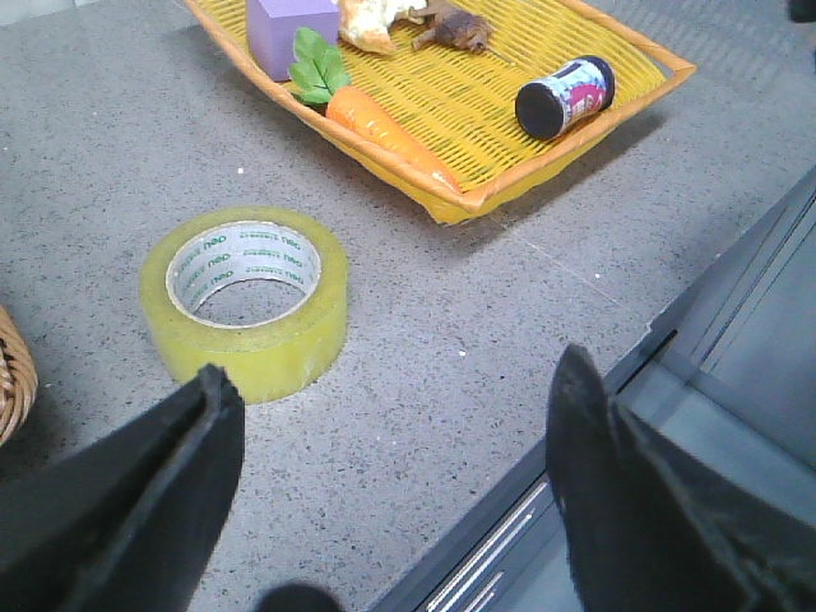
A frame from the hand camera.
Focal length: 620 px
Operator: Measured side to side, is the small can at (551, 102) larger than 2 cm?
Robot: Yes.
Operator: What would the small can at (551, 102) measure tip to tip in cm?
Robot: 8.7 cm or so.
